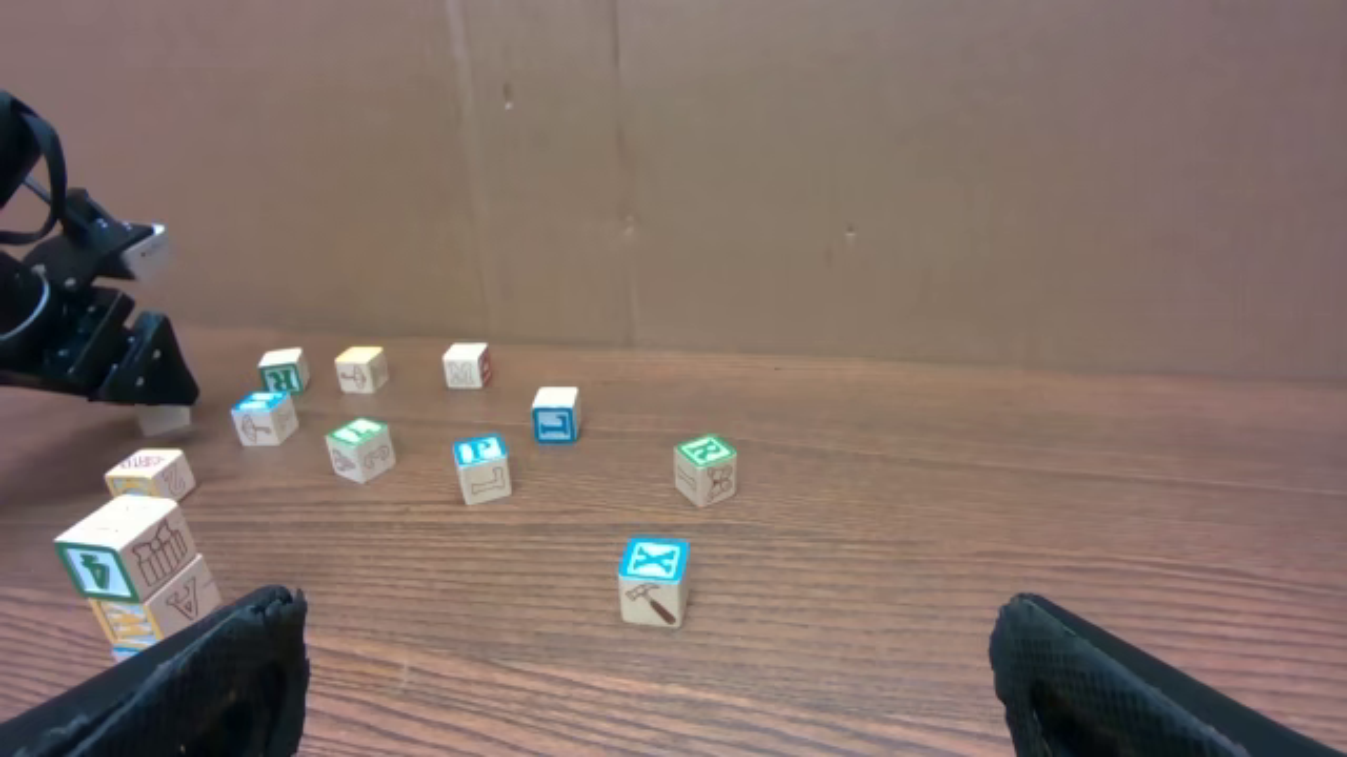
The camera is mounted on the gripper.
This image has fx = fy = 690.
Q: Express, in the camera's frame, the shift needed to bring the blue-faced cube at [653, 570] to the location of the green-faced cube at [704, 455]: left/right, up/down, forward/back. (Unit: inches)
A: 1 right / 2 up / 4 forward
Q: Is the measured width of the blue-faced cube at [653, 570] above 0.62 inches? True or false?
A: True
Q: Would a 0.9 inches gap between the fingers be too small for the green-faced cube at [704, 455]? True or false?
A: True
